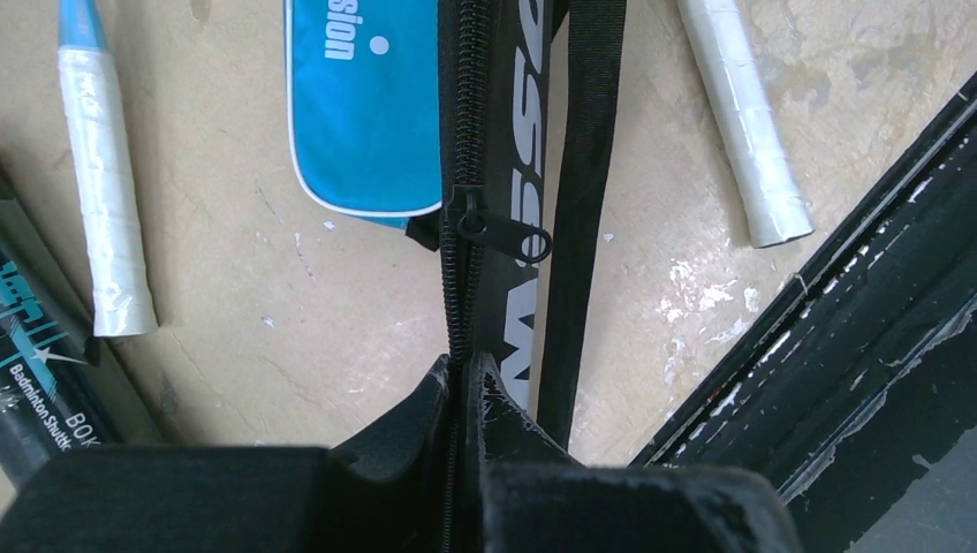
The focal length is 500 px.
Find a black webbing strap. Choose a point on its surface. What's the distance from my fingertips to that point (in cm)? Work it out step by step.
Where the fingertips would meet: pixel (469, 365), depth ≈ 14.8 cm
Black webbing strap: pixel (581, 224), depth ≈ 27.6 cm
Forward = object depth - fingertip depth = 27.6 - 14.8 = 12.8 cm
Right of the fingertips ≈ 5.5 cm
Down from the fingertips ≈ -5.7 cm
Total distance = sqrt(forward^2 + right^2 + down^2) = sqrt(12.8^2 + 5.5^2 + (-5.7)^2) = 15.1 cm
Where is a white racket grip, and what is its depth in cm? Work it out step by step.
Location: (86, 66)
Edges: (88, 50), (126, 334)
Size in the image = sqrt((126 - 88)^2 + (334 - 50)^2) = 287 px
Real size ≈ 15.6 cm
Depth = focal length * real size / size in the image = 500 * 15.6 / 287 = 27.2 cm
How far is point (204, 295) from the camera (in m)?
0.305
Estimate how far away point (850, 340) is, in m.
0.279
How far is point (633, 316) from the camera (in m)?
0.290
